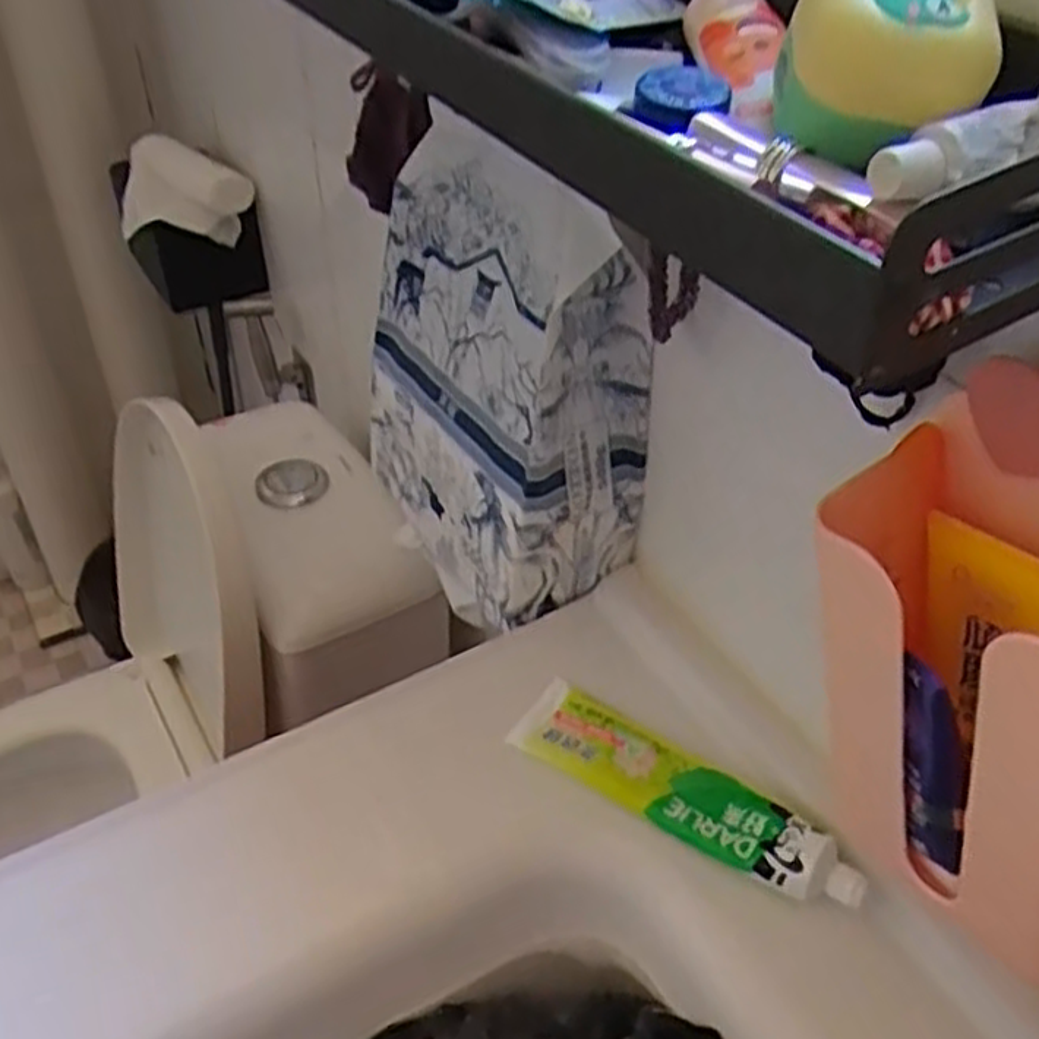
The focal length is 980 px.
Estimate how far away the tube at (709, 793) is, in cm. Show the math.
Opposite edges: (530, 709), (865, 897)
Actual size ≈ 21.3 cm
Size in pixels = √((865 - 530)² + (897 - 709)²) = 384 px
Distance = focal length · actual size / size in pixels = 980 · 21.3 / 384 = 54.4 cm
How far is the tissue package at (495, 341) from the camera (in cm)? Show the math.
Opposite edges: (513, 151), (485, 634)
Actual size ≈ 32.0 cm
Size in pixels = √((513 - 485)² + (634 - 151)²) = 484 px
Distance = focal length · actual size / size in pixels = 980 · 32.0 / 484 = 64.8 cm
